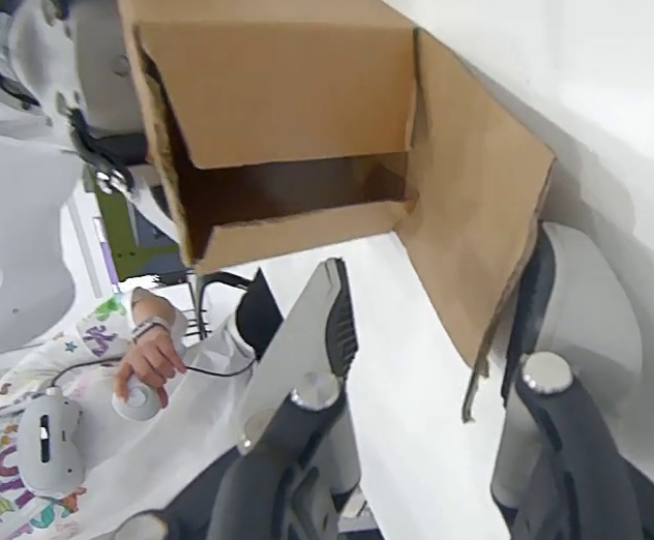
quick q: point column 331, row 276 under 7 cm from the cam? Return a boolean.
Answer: false
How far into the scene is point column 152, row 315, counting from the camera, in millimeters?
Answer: approximately 960 mm
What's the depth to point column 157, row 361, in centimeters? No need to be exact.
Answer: approximately 83 cm
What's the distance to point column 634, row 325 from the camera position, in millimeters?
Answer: approximately 82 mm
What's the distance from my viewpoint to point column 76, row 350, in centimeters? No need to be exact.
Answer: approximately 96 cm
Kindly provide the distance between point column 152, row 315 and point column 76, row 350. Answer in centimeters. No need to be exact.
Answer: approximately 14 cm
